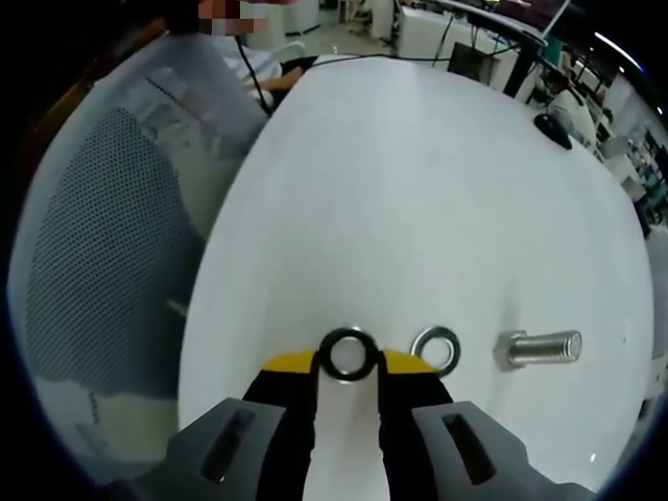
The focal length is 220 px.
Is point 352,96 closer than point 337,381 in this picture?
No

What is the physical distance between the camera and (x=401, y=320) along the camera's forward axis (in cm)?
13.3

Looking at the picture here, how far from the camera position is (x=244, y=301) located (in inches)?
5.50

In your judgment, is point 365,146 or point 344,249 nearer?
point 344,249

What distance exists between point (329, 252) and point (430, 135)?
6.51 inches

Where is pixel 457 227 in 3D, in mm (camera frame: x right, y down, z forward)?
(91, -22, 156)

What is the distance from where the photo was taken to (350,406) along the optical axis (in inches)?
4.52

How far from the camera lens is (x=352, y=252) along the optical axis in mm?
150

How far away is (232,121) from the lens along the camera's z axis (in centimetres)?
18.3

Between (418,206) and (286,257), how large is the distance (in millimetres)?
106

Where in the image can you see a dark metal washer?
(347,354)

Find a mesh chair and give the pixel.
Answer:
(105,240)

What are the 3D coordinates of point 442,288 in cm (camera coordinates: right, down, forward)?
(6.9, 2.3, 14.0)

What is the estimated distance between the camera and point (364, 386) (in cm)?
11.9

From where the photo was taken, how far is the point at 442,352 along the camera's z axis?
0.408 feet

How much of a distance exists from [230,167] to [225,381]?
0.20 m

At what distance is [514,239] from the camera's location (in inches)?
5.96

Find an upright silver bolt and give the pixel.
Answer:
(538, 348)

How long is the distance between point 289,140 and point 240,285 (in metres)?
0.14

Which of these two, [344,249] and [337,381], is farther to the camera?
[344,249]
